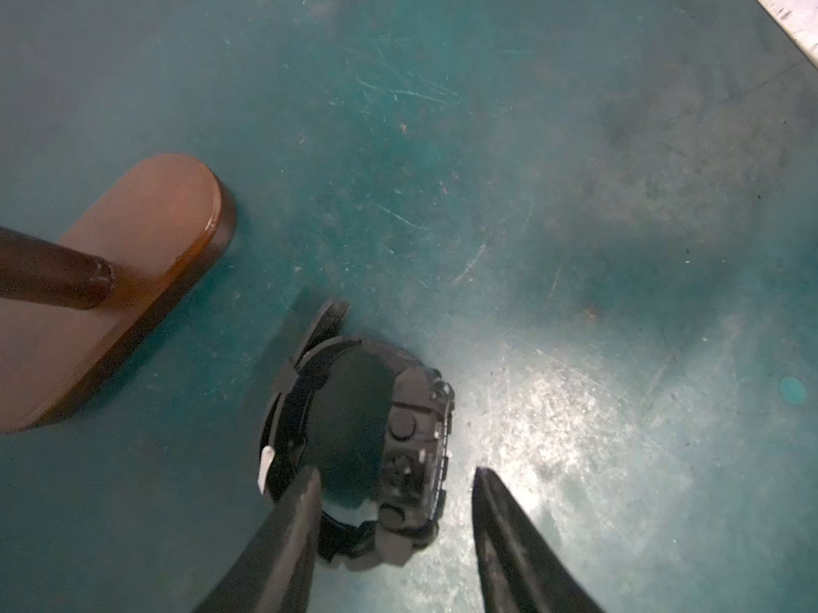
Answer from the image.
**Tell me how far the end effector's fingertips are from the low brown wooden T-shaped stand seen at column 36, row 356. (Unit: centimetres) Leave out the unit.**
17.9

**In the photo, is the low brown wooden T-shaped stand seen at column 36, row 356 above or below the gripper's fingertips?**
above

